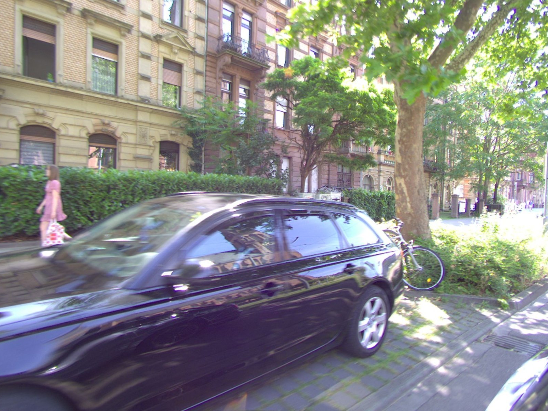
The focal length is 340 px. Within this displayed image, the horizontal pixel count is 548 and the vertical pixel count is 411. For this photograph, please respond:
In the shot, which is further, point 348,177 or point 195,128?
point 348,177

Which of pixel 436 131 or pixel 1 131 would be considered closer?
pixel 1 131

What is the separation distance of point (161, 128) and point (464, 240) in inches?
522

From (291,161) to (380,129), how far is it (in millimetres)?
8182

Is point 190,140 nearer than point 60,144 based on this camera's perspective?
No

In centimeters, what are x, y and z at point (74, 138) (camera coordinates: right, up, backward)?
(-796, 258, -1307)

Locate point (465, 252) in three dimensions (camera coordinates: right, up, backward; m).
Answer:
(3.38, -0.80, -6.23)

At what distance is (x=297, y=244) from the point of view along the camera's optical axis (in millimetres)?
4688

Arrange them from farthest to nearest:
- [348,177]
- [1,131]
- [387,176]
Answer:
[387,176] > [348,177] > [1,131]

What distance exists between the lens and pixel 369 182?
3013 centimetres

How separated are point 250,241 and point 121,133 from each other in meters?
12.5

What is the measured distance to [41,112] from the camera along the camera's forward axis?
1219 centimetres

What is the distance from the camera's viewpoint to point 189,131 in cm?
1656

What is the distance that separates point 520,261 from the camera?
6245 mm

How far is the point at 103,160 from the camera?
17810mm

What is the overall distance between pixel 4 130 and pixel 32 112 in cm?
111

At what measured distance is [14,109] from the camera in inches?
459

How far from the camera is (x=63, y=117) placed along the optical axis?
12769 millimetres

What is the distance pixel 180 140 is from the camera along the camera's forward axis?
16.3 m

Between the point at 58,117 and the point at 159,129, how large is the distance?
4148 mm

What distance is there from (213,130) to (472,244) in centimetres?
1083

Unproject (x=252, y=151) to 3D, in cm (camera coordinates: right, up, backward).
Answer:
(-83, 196, -1271)

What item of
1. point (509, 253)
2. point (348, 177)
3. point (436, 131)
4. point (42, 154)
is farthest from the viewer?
point (436, 131)
